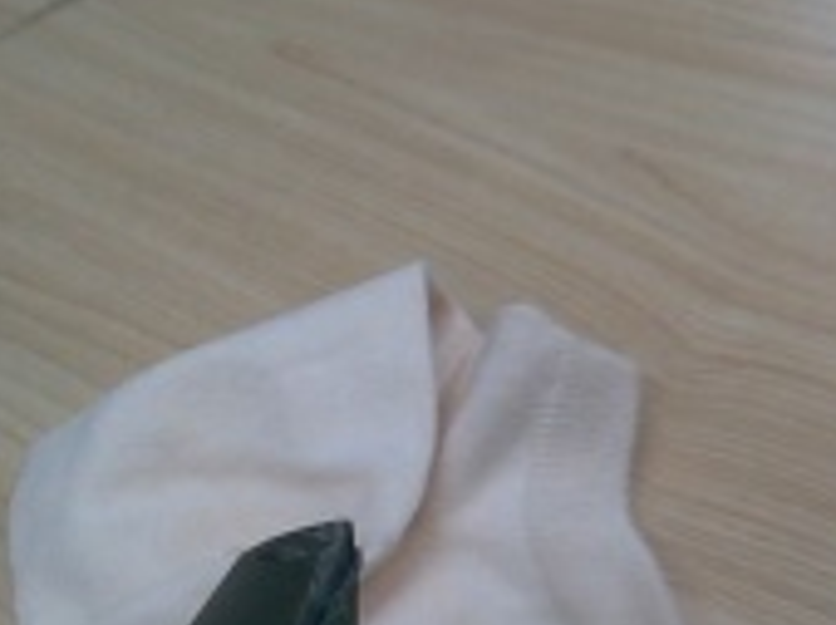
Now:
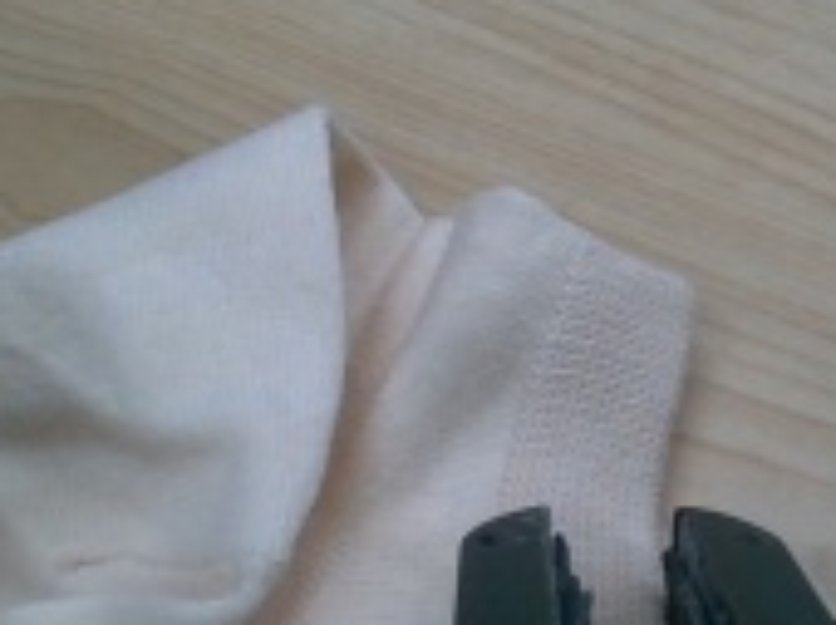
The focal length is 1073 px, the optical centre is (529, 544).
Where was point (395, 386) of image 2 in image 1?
moved
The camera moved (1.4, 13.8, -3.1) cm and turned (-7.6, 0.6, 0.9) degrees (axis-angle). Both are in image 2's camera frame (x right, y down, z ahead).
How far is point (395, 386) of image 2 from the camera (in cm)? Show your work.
In image 1: it moved, so can't triangulate
Depth by eye ≈ 10.7 cm
